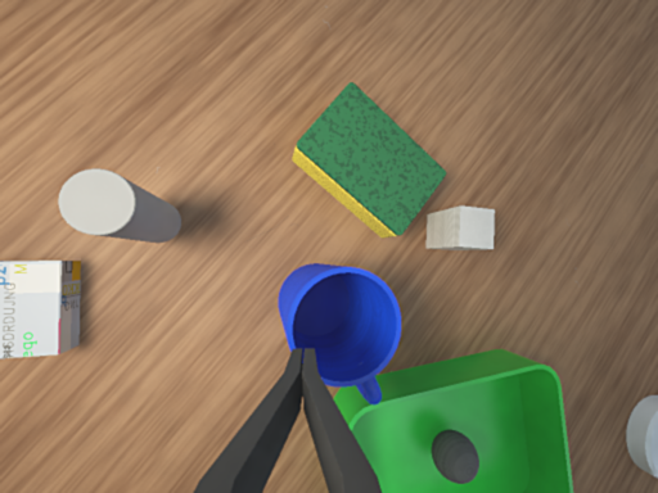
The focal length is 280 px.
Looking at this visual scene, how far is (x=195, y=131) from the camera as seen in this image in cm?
24.1

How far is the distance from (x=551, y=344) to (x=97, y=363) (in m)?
0.437

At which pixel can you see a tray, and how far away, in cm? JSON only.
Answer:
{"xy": [485, 412], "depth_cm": 29.0}

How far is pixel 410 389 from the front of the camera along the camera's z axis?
23.6 centimetres

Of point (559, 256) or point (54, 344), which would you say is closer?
point (54, 344)

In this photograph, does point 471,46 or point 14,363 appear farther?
point 471,46

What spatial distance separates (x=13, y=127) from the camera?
0.212 meters

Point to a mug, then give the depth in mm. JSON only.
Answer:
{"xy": [342, 324], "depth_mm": 254}

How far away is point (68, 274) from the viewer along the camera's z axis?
0.204 metres

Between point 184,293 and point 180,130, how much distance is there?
0.136m

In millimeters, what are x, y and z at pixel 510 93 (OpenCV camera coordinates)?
(202, -171, 315)

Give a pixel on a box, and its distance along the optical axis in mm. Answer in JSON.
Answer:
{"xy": [39, 307], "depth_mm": 193}

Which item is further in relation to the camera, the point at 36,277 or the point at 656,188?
the point at 656,188

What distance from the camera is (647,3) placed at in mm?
369

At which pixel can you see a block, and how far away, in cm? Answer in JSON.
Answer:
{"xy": [460, 229], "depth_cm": 23.7}

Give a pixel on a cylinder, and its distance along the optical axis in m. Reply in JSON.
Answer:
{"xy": [116, 208], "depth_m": 0.149}

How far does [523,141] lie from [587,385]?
287 millimetres

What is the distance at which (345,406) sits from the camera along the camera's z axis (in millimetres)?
235

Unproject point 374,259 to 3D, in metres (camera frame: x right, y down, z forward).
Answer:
(0.044, 0.013, 0.272)

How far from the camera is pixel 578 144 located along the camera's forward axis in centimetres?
33.5

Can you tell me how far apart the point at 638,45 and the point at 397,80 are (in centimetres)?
34.7

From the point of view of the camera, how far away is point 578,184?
0.333m

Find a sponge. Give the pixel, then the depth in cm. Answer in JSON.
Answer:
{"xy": [368, 163], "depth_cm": 23.4}
